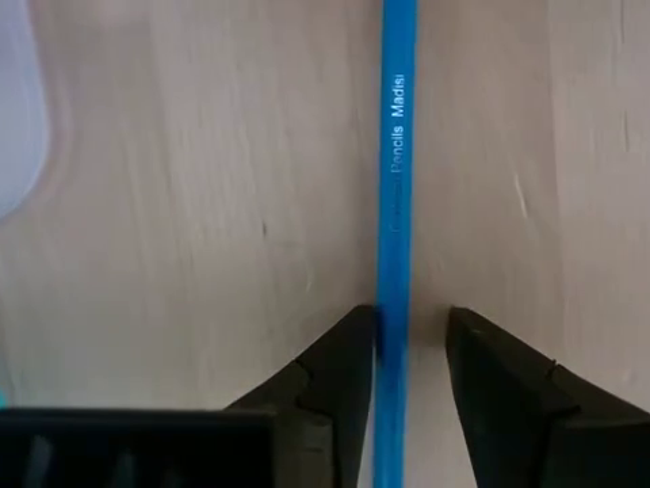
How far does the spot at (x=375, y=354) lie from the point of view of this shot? About 9.3 centimetres.
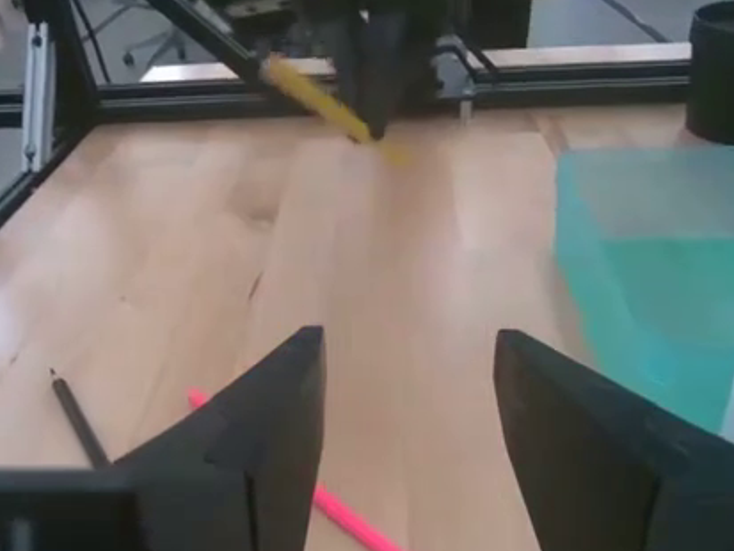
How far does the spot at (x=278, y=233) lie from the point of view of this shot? About 44.8 centimetres.
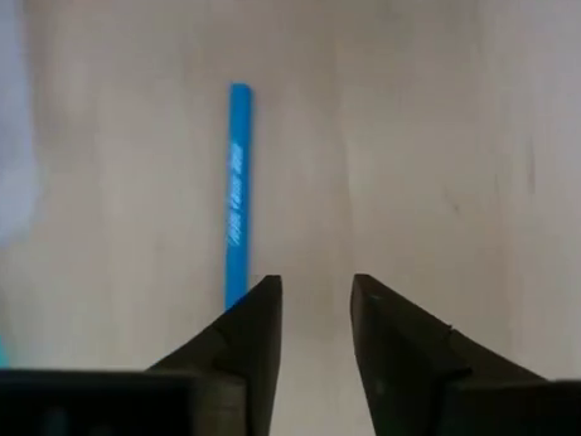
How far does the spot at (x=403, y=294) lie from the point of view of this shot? About 13.1 centimetres.
